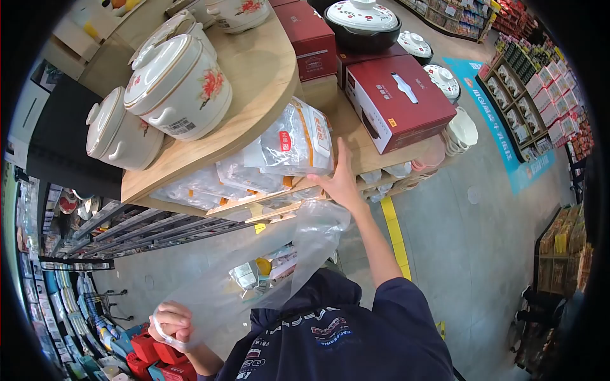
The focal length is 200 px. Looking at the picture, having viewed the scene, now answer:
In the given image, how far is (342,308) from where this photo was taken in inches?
15.95

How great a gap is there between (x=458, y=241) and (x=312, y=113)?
190.2cm

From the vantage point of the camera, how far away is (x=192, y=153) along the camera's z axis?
23.5 centimetres

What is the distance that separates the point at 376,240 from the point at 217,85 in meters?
0.415

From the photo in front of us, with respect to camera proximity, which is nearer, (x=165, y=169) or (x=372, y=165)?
(x=165, y=169)

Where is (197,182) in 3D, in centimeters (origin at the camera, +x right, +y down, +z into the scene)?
(-20.7, -3.2, 34.7)

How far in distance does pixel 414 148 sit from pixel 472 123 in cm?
54.3

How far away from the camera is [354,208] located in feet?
1.364

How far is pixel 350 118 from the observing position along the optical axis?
1.807 ft

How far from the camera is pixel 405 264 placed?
144.5cm

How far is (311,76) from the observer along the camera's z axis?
39.6 cm

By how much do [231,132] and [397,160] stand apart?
1.496 feet

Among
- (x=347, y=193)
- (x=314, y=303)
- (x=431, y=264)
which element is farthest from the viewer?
(x=431, y=264)

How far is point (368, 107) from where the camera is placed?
431 mm

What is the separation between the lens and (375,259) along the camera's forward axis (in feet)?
1.336

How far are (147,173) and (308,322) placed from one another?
17.23 inches

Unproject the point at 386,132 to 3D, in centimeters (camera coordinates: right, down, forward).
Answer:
(19.5, -15.1, 40.1)

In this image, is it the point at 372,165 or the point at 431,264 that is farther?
the point at 431,264

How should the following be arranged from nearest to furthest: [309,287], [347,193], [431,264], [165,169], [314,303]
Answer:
[165,169] < [347,193] < [314,303] < [309,287] < [431,264]

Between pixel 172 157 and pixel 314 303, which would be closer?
pixel 172 157

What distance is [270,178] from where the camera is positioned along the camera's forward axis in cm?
44.3

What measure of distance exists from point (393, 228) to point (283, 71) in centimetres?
155.5

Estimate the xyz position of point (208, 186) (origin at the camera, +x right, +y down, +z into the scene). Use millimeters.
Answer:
(-196, -23, 375)
